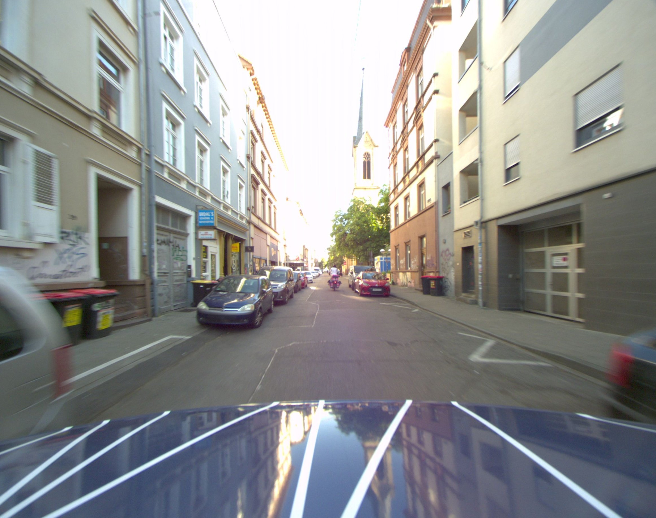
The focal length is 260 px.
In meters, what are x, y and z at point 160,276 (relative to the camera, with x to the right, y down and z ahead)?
(-5.83, 0.63, 8.80)

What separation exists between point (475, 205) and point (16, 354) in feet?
41.6

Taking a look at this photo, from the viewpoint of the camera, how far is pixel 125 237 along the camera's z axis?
7.29 m

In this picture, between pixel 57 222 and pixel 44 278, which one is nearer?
pixel 44 278

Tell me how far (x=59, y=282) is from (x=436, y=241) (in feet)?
49.3

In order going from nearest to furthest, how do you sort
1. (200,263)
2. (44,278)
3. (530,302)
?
(44,278) → (530,302) → (200,263)

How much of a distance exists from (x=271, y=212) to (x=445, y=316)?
70.7 ft

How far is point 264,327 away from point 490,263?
27.9 ft

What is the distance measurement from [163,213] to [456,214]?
488 inches

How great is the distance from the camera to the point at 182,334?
6.47 metres

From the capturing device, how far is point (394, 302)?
13.2m

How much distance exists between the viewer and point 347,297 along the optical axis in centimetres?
1495

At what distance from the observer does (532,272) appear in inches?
366

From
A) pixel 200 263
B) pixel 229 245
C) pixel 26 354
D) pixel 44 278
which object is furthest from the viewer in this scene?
pixel 229 245

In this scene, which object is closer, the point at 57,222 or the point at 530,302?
the point at 57,222

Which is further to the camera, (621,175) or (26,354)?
(621,175)

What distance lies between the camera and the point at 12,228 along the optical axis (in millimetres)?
4529

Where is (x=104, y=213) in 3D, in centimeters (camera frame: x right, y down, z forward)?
(-642, -130, 733)

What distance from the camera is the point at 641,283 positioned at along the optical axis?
17.2 feet

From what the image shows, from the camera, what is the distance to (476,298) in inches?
422

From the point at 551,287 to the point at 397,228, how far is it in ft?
48.2

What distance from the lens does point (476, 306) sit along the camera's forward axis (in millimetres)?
10668

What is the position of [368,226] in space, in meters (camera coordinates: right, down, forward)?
(5.84, -4.68, 37.87)
